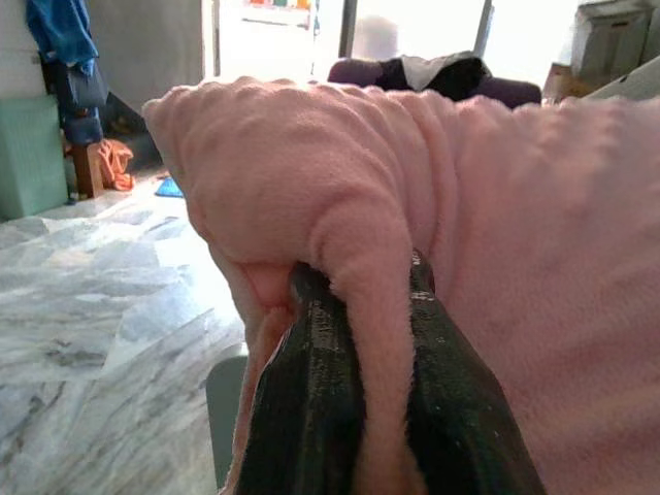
the spot at (68, 343) depth from viewpoint	124.6 centimeters
the spot at (195, 439) to the spot at (564, 452) depth separation	93.4 centimeters
the spot at (140, 384) to the spot at (195, 439) dist	25.1 centimeters
the spot at (140, 384) vs the spot at (123, 328) closest	the spot at (140, 384)
depth of the spot at (151, 361)	121.7 centimeters
depth reading for the spot at (593, 457)	7.5 centimeters
